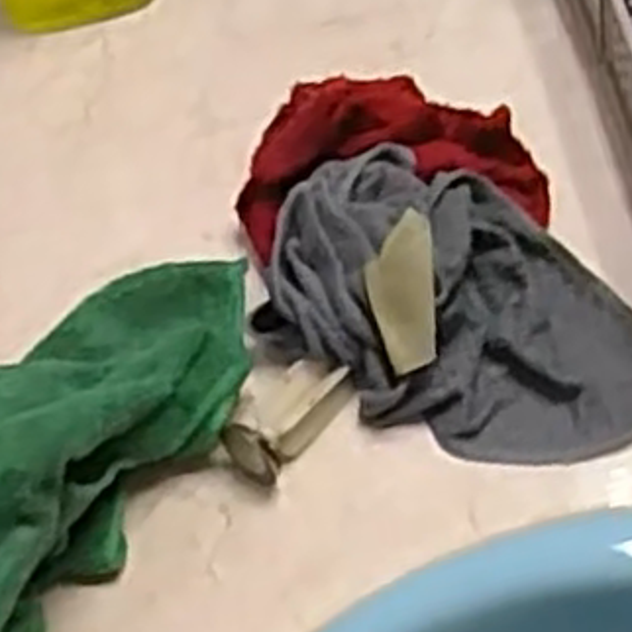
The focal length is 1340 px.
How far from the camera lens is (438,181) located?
54.9 centimetres

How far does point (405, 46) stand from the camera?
2.206 feet

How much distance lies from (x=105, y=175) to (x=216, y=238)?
0.244 ft

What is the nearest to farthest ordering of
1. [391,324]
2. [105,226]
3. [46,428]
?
[46,428] < [391,324] < [105,226]

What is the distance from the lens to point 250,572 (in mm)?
519

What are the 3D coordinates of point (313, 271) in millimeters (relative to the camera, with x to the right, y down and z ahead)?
(-1, -18, 546)

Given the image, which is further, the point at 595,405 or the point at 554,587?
the point at 595,405

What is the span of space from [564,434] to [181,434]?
0.149 meters

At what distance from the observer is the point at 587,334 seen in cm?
54.9

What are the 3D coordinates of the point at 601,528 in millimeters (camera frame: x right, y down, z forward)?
(105, 78, 484)

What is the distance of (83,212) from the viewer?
25.47 inches

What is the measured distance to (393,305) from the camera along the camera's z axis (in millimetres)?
521

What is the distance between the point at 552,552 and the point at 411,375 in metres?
0.091

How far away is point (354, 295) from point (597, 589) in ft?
0.489

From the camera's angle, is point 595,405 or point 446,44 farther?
point 446,44

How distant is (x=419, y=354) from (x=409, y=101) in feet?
0.388

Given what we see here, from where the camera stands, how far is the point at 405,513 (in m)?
0.524

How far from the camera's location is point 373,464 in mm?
541

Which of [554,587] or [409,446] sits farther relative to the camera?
[409,446]

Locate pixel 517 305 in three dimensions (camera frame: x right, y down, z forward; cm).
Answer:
(8.3, -0.4, 54.4)

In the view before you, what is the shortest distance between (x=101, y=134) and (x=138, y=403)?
21.8 cm

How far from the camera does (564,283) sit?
1.838 ft

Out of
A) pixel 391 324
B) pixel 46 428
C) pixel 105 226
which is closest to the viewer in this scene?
pixel 46 428
